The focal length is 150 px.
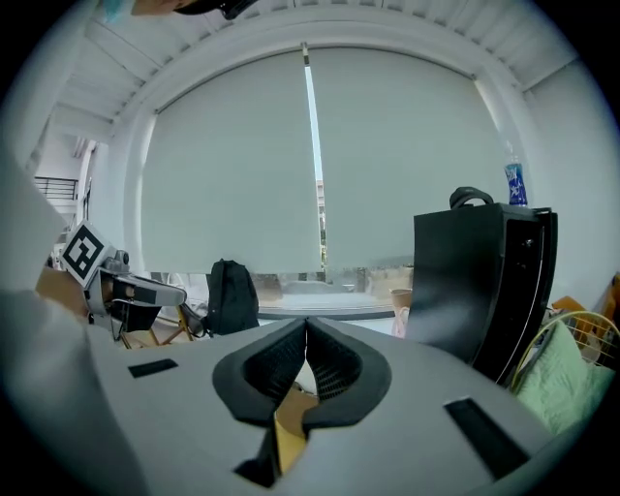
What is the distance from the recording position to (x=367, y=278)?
1.211 m

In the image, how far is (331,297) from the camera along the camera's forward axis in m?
1.232

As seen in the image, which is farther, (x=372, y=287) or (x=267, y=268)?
(x=372, y=287)

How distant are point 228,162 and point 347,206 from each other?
0.836 meters

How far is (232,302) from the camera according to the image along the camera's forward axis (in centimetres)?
79.0

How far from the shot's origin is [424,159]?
2.252 feet

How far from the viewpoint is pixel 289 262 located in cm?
85.1

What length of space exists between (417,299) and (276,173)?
0.956m

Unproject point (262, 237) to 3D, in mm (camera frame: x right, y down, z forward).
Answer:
(-289, -44, 854)

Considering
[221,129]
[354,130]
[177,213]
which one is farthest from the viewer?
[177,213]

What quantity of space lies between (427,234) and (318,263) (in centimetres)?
56.1

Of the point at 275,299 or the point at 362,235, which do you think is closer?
the point at 362,235

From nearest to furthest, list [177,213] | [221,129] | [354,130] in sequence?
[354,130], [221,129], [177,213]

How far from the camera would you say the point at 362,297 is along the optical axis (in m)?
1.209

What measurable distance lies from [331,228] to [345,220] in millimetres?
86

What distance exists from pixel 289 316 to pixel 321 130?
121.1 cm

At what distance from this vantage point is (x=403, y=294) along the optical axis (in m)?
0.707

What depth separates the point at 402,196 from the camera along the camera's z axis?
0.729 m

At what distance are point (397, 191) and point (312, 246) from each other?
22.97 inches

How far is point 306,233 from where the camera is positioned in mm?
825

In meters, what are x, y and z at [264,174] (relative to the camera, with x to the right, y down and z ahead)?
(-0.274, -0.426, 0.816)

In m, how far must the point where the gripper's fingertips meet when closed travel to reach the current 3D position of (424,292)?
0.569

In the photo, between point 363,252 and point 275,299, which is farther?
point 275,299

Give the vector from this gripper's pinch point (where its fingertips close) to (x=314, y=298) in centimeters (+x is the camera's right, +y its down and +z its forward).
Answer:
(4.4, 41.7, 113.1)

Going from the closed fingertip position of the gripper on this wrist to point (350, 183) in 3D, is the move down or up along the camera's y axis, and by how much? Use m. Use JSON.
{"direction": "up", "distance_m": 0.394}

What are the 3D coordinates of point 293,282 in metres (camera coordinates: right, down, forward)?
(-0.150, 0.325, 1.252)

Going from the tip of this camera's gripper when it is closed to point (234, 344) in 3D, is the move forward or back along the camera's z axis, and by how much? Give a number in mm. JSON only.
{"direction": "back", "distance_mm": 42}
